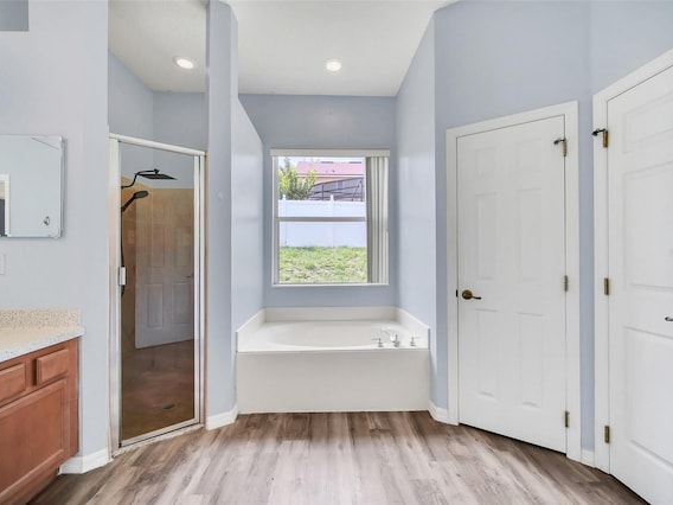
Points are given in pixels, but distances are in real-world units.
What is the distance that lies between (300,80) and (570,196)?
2.66 metres

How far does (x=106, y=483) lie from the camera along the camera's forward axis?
182cm

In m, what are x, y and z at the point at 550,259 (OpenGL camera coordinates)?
(1.32, -0.04, -2.13)

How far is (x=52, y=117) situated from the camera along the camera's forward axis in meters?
1.93

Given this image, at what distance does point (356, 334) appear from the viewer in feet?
11.5

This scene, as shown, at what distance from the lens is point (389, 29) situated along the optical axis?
274 cm

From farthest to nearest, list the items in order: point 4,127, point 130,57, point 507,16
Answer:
point 130,57 → point 507,16 → point 4,127

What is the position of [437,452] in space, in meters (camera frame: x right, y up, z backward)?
(0.63, -1.23, -2.13)

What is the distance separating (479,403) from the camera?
93.6 inches

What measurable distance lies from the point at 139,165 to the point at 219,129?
60 centimetres

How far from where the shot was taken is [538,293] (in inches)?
85.3

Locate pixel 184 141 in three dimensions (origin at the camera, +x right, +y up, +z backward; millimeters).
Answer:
(-1651, 1199, -3702)

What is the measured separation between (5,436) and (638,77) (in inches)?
134

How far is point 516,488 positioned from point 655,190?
1654 millimetres

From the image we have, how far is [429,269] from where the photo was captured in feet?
8.82

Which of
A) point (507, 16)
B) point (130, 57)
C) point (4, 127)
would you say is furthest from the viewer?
point (130, 57)

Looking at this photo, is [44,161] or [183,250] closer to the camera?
[44,161]

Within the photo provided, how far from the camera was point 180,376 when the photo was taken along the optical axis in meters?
2.38

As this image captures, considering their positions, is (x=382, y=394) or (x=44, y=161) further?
(x=382, y=394)

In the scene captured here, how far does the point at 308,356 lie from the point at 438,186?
63.3 inches

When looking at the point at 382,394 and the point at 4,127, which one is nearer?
the point at 4,127

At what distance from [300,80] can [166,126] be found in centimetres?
154

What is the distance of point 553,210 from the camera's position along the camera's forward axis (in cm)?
212
